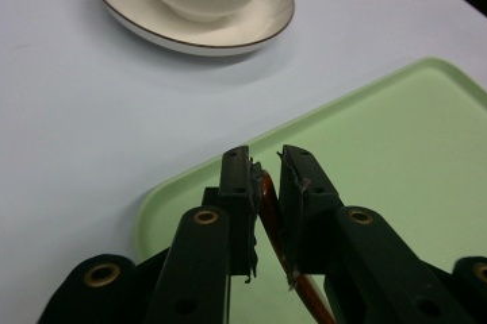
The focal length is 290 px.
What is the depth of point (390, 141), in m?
0.257
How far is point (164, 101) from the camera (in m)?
0.224
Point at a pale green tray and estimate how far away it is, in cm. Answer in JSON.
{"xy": [414, 142], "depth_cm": 26.4}
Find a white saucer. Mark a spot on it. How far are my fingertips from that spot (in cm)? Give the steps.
Where the fingertips would meet: pixel (263, 181), depth ≈ 11.4 cm
White saucer: pixel (230, 37), depth ≈ 26.5 cm
Forward = object depth − fingertip depth = 26.5 − 11.4 = 15.1 cm
Right of the fingertips ≈ -1.6 cm
Down from the fingertips ≈ -12.1 cm
Distance = √(forward² + right² + down²) = √(15.1² + (-1.6)² + (-12.1)²) = 19.4 cm
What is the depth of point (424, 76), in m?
0.322
